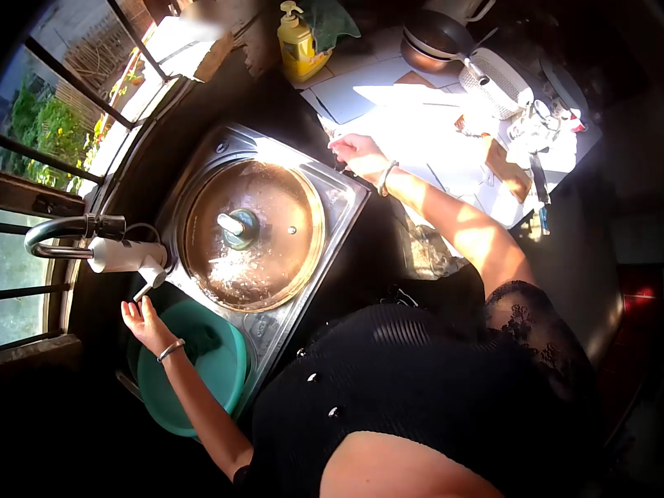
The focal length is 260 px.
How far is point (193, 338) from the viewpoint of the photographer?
1.983 ft

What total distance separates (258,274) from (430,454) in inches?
16.36

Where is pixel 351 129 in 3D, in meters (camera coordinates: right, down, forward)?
(0.043, -0.286, 0.563)

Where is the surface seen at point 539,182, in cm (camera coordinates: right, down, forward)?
(64.9, -22.1, 58.6)

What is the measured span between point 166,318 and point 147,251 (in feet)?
1.03

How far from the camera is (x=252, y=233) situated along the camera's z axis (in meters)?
0.46

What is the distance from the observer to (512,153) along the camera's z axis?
0.58 m

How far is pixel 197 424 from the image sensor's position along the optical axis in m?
0.27

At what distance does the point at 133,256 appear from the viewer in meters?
0.37

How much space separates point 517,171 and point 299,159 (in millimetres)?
593

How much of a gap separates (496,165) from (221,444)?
0.84 meters

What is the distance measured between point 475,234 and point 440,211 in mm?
58

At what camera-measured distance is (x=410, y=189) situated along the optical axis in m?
0.34

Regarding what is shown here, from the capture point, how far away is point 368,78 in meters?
0.57

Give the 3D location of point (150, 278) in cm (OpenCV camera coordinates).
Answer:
(-34.0, 4.9, 38.5)

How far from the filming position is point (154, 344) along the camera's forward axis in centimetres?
29.4

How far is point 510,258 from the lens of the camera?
0.27 m

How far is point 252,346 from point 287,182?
35.2 centimetres
